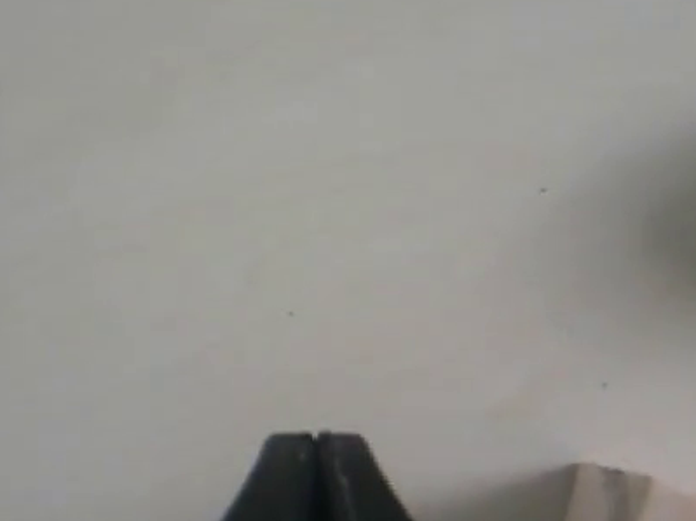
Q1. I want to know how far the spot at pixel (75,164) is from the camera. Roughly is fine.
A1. 23 centimetres.

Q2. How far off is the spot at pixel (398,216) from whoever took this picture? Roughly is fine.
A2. 22 centimetres.

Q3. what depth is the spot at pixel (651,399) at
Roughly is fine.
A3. 20 centimetres.

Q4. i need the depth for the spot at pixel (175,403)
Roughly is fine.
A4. 21 centimetres.

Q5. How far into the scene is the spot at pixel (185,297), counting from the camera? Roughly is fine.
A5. 22 centimetres.

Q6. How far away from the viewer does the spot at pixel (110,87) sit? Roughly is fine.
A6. 23 centimetres.

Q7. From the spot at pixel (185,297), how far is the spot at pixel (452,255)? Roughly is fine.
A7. 7 centimetres.

